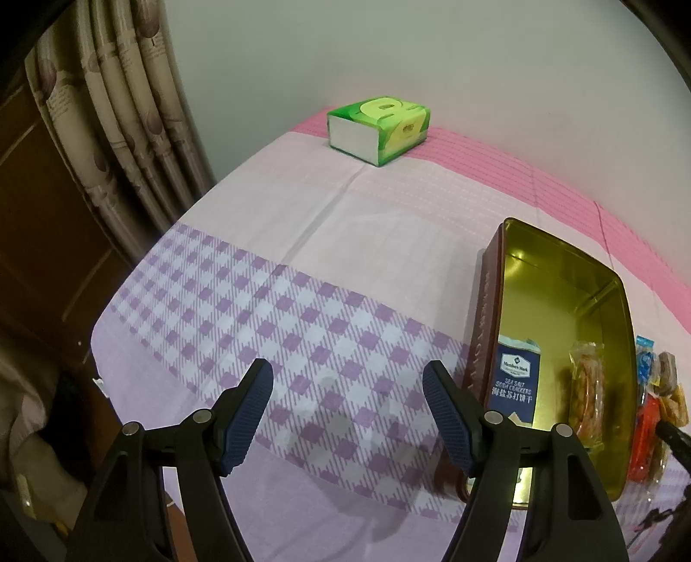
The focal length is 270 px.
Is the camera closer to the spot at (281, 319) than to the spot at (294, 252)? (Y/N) Y
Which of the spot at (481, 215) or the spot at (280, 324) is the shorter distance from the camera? the spot at (280, 324)
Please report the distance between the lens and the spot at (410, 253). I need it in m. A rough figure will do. ~0.24 m
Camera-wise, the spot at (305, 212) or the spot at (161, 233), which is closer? the spot at (305, 212)
